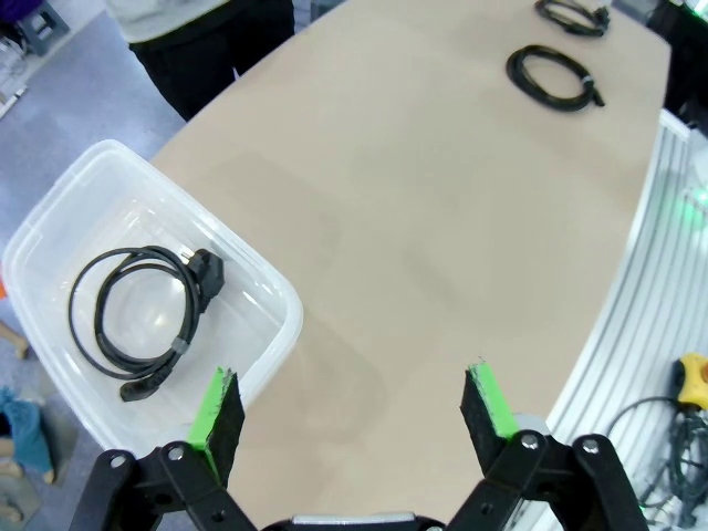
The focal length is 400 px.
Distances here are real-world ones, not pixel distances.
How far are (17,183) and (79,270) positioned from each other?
78.95 inches

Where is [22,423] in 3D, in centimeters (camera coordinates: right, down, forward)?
(-126.3, 57.7, 107.6)

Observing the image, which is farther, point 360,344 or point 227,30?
point 227,30

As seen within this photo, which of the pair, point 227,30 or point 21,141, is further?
point 21,141

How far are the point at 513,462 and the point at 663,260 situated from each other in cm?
73.1

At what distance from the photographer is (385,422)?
14.82 inches

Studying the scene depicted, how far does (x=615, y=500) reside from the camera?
0.228ft

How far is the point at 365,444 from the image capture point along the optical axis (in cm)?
36.9

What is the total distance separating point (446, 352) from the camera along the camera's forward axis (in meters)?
0.400

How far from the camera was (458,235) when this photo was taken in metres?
0.448

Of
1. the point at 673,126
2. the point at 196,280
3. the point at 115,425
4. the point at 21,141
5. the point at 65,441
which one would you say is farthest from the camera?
the point at 21,141

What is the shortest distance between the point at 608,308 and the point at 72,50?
3290 mm

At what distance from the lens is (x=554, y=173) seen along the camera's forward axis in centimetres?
47.7

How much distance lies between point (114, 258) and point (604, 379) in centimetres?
71.6

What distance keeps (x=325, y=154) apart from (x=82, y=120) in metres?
2.045

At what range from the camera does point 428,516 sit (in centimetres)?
34.0

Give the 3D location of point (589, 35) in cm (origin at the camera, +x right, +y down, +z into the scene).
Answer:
(45.9, -46.0, 58.6)

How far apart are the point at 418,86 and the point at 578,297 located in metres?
0.362

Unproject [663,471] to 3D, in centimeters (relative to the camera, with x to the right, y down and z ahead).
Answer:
(48.5, 31.1, 43.2)

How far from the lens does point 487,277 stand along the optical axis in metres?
0.429

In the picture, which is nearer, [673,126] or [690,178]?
[690,178]

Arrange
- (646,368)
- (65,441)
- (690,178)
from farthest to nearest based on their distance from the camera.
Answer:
(65,441) > (690,178) > (646,368)

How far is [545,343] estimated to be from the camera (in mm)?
399
